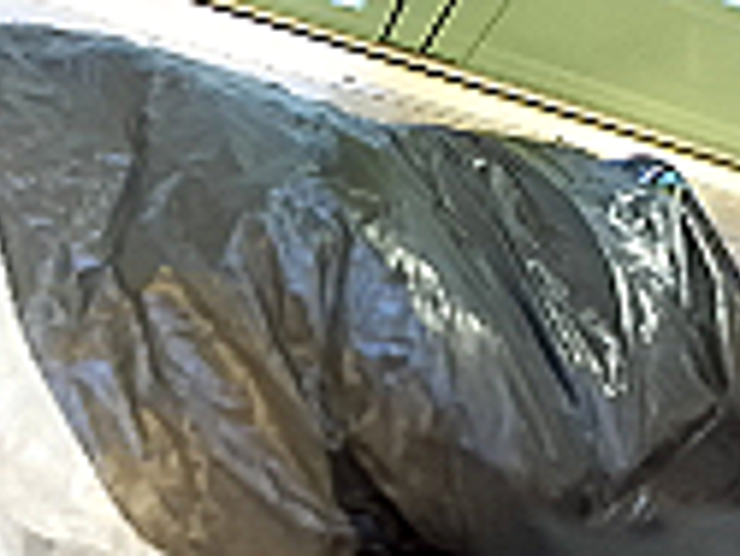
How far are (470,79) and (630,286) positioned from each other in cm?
85.2

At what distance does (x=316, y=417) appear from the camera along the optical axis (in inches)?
4.84

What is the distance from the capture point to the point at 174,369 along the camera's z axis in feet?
0.407

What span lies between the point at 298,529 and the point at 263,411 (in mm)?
28

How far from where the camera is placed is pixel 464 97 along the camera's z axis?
0.932m

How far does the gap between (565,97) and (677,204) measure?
843 millimetres

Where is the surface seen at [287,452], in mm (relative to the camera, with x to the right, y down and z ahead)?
(-19, 39, 121)

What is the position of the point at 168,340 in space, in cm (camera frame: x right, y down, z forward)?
(-4.7, 1.5, 12.5)

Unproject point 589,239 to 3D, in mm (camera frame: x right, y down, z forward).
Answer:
(64, -11, 158)

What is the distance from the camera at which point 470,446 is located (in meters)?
0.122

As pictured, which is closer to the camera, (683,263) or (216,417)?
(216,417)

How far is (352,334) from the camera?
0.410 ft

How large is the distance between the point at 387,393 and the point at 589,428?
0.164 ft

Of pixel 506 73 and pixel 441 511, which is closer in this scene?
pixel 441 511

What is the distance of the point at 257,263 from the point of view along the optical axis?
5.06 inches

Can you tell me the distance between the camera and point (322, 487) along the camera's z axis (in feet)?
0.399

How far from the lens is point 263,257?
129mm

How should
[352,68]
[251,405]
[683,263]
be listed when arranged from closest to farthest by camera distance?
[251,405] < [683,263] < [352,68]

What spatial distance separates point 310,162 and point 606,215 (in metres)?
0.094

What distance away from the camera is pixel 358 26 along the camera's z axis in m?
0.855

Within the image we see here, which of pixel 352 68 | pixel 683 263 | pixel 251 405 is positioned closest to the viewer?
pixel 251 405
